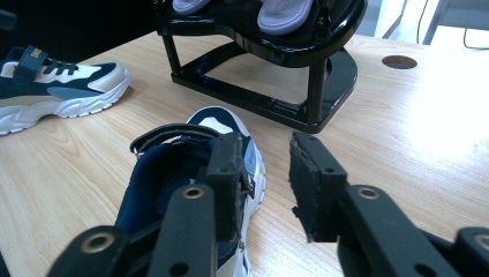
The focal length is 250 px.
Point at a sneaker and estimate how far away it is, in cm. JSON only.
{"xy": [47, 87], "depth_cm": 34.2}
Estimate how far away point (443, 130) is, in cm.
27.7
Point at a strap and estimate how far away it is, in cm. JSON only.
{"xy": [32, 58], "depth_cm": 32.5}
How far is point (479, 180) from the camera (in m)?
0.227
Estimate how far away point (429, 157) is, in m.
0.251
